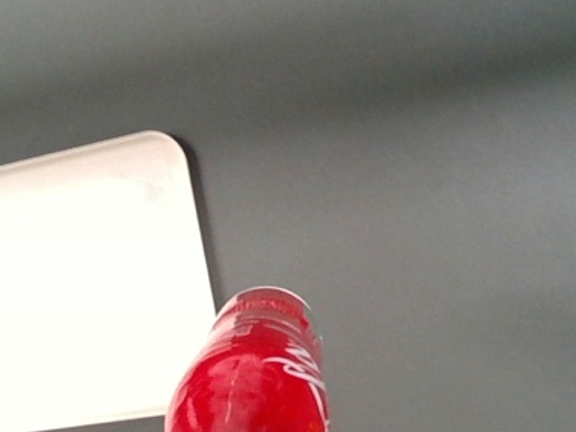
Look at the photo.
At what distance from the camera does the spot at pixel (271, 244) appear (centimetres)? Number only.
54.8

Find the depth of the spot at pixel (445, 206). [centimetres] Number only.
53.0

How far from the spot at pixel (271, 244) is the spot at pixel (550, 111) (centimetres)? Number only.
26.7

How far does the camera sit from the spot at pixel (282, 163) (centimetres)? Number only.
54.9

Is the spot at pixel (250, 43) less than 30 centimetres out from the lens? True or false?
false

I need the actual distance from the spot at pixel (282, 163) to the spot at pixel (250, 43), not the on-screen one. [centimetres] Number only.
11.3

